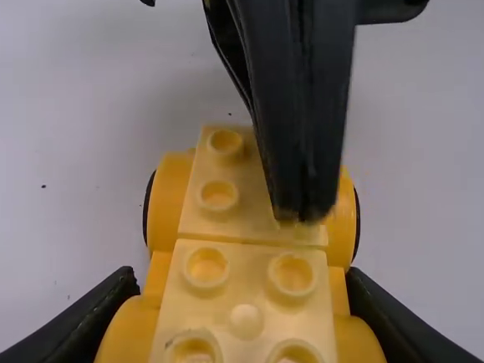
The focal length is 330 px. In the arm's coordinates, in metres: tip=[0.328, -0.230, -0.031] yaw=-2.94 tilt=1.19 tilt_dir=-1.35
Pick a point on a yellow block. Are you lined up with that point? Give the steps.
Yellow block: at (249, 304)
Going straight down, the gripper lands at: (235, 286)
Gap right in the image: about 0.004 m
Gap up in the image: about -0.016 m
Image right, in the arm's axes = (cos(yaw), sin(yaw)) = (cos(-2.94), sin(-2.94)) = (-0.980, -0.200)
Image up, in the arm's axes = (-sin(yaw), cos(yaw)) = (0.200, -0.980)
Move = gap right * image right + gap up * image up = 0.004 * (-0.980, -0.200) + (-0.016) * (0.200, -0.980) = (-0.007, 0.015) m
Goal = tip + move = (0.328, -0.230) + (-0.007, 0.015) = (0.321, -0.215) m
Distance to move = sqrt((-0.007)^2 + 0.015^2) = 0.017 m
Lined up (within 0.02 m)? 0.017 < 0.02, so yes
